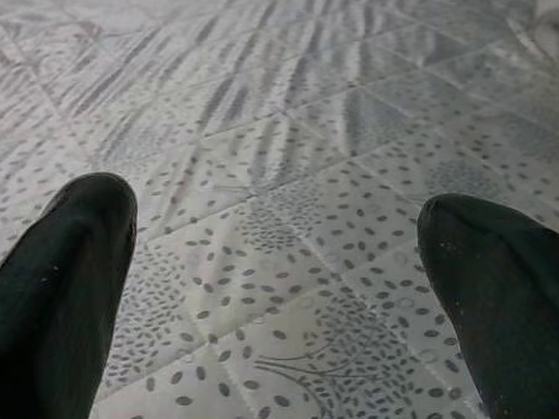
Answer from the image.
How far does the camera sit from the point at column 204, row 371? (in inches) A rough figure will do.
I'd estimate 12 inches.

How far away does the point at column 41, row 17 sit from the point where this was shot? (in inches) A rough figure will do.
29 inches.

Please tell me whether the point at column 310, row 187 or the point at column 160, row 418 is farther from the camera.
The point at column 310, row 187, by depth.

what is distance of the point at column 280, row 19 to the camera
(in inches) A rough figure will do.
I'd estimate 27 inches.

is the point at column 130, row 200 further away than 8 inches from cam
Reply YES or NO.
NO

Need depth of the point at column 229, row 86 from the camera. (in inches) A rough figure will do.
It's roughly 22 inches from the lens.

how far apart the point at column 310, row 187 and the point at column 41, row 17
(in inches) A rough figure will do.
Straight line: 23 inches.

